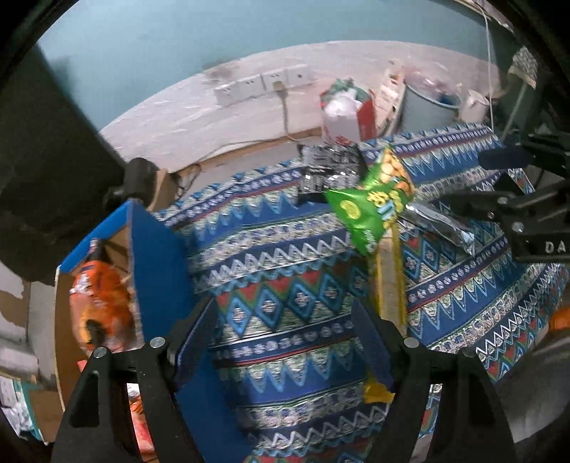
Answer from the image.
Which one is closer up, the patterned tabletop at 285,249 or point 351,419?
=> point 351,419
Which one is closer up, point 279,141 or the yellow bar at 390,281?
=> the yellow bar at 390,281
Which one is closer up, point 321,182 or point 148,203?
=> point 321,182
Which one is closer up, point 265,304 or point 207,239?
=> point 265,304
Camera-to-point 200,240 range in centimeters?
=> 29.5 centimeters
